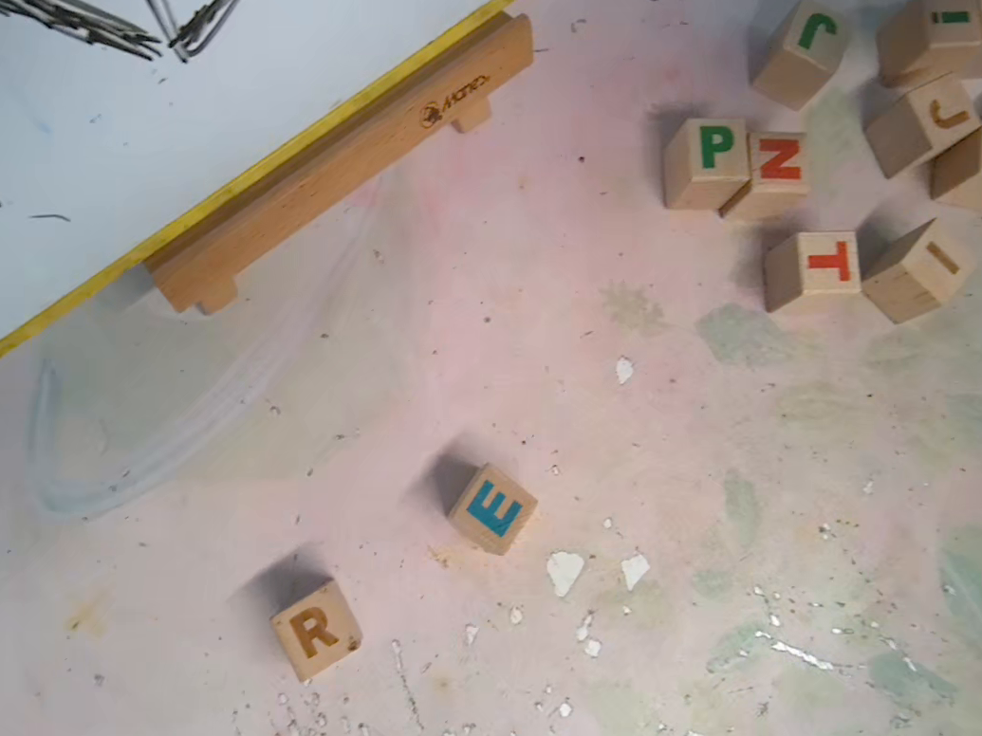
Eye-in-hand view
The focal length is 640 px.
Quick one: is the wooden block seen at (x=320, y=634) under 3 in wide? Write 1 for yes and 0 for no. 1
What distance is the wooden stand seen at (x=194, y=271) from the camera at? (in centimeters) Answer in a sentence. The wooden stand seen at (x=194, y=271) is at a depth of 25.9 cm.
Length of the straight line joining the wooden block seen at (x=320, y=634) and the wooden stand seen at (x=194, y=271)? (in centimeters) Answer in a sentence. The wooden block seen at (x=320, y=634) and the wooden stand seen at (x=194, y=271) are 15.2 cm apart.
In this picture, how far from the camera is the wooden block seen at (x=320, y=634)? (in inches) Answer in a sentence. The range from the camera to the wooden block seen at (x=320, y=634) is 10.9 in.
